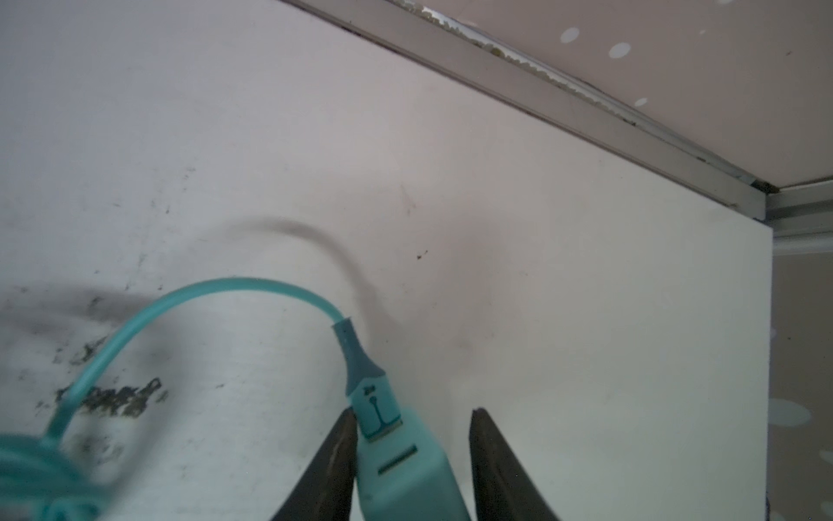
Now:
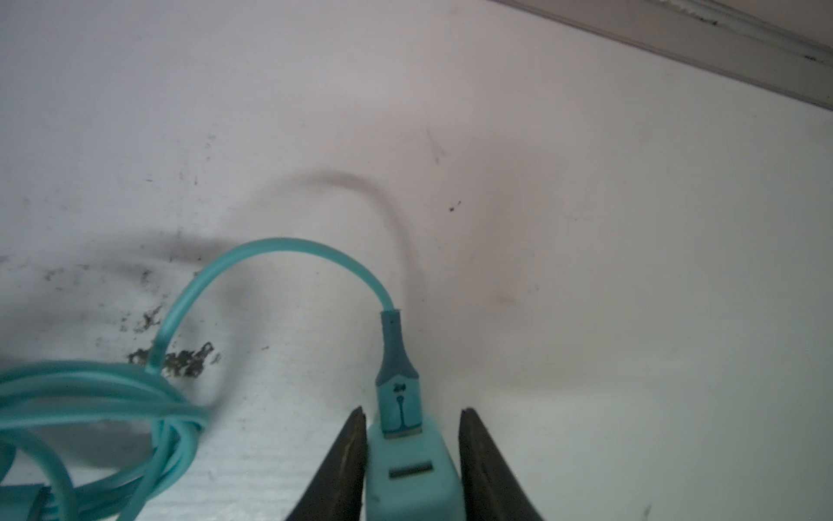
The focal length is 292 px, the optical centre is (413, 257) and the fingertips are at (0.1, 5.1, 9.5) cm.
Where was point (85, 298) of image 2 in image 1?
[16, 324]
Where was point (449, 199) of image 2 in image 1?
[416, 248]
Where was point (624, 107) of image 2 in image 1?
[566, 184]
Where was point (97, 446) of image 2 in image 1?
out of view
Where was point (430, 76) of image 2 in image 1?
[404, 139]
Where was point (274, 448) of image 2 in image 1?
[216, 499]
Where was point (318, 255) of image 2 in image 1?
[284, 294]
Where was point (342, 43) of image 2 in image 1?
[328, 101]
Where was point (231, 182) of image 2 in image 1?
[205, 214]
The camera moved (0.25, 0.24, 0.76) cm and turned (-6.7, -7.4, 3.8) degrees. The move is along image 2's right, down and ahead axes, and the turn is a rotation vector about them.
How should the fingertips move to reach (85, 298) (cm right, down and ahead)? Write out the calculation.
Match in image 1: (16, 324)
Lens distortion: small
Without the rotation = (16, 324) rotated by (6.7, 7.4, -3.8) degrees = (118, 303)
Disparity in x = 118 − 85 = 33 px
Pixels from centre = 118 − 413 = -295 px
Depth = (focal length × move right − pixels from centre × move ahead) ÷ disparity = (292 × 0.25 − (-295) × 0.76) ÷ 33 = (73 − (-224.2)) ÷ 33 = 297.2 ÷ 33 = 9.0 cm
Right of the camera = (x − centre x) × depth ÷ focal length = (85 − 413) × 9.0 ÷ 292 = -10.1 cm
Down from the camera = (y − centre y) × depth ÷ focal length = (298 − 257) × 9.0 ÷ 292 = 1.3 cm
Offset = (right, down, depth) − fingertips = (-10.1, 1.3, 9.0) − (0.1, 5.1, 9.5) = (-10.2, -3.8, -0.5) cm
If I closed now, would that point be between the fingertips? no
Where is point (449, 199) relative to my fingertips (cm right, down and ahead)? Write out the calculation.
Match in image 1: (416, 248)
Lens distortion: small, but non-square pixels can throw off triangulation
Estimated depth ≈ 11.3 cm
Right of the camera = (x − centre x) × depth ÷ focal length = (449 − 413) × 11.3 ÷ 292 = 1.4 cm
Down from the camera = (y − centre y) × depth ÷ focal length = (199 − 257) × 11.3 ÷ 292 = -2.2 cm
Offset = (right, down, depth) − fingertips = (1.4, -2.2, 11.3) − (0.1, 5.1, 9.5) = (1.3, -7.3, 1.8) cm
If I closed now, would that point be between the fingertips? no
